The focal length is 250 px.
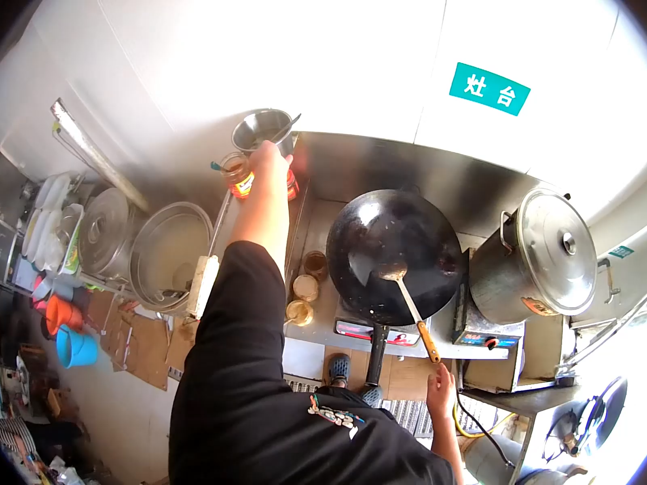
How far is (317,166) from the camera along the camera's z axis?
39.75 inches

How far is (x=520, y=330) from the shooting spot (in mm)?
695

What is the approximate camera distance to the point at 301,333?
0.818 metres

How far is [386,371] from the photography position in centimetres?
119.8

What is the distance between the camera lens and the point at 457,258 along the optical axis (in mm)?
646

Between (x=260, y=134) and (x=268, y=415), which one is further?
(x=260, y=134)

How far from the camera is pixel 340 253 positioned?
70.1cm

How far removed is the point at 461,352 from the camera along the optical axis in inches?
31.29

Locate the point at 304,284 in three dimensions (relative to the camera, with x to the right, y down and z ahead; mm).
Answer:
(-61, 136, 802)

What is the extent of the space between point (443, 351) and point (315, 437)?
0.805 m

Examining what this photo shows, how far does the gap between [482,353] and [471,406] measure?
0.590 metres

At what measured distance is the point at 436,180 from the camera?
90.3 centimetres

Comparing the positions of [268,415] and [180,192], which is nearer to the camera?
[268,415]

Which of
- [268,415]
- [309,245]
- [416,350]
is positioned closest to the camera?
[268,415]

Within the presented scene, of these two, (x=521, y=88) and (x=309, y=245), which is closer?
(x=521, y=88)

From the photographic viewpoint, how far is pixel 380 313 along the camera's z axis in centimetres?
62.6

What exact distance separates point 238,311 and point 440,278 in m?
0.562

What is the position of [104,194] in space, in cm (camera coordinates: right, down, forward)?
(-105.3, -23.8, 83.9)

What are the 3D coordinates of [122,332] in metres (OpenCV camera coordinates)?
(-1.584, 0.690, 1.391)

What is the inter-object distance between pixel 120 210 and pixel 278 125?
0.789 meters

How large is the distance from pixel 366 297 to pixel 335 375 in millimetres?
734

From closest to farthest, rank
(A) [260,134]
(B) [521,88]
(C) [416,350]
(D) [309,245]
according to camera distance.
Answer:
(B) [521,88] → (A) [260,134] → (C) [416,350] → (D) [309,245]

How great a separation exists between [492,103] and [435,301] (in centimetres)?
53.1
